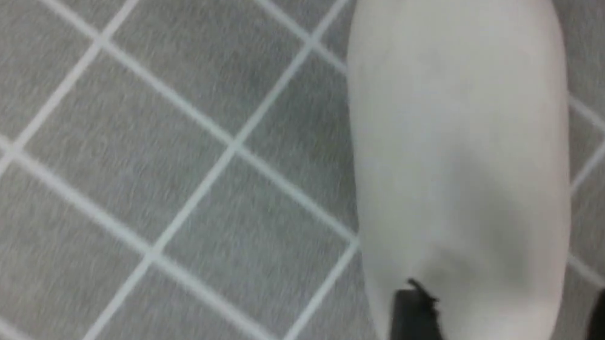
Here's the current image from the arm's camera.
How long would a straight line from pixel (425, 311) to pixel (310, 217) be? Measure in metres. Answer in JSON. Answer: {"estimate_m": 0.076}
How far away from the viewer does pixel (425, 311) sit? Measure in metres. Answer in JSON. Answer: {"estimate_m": 0.104}
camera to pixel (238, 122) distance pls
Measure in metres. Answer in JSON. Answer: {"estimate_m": 0.175}
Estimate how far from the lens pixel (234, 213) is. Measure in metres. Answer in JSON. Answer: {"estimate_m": 0.173}
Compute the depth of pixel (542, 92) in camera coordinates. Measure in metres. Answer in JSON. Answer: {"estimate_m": 0.132}
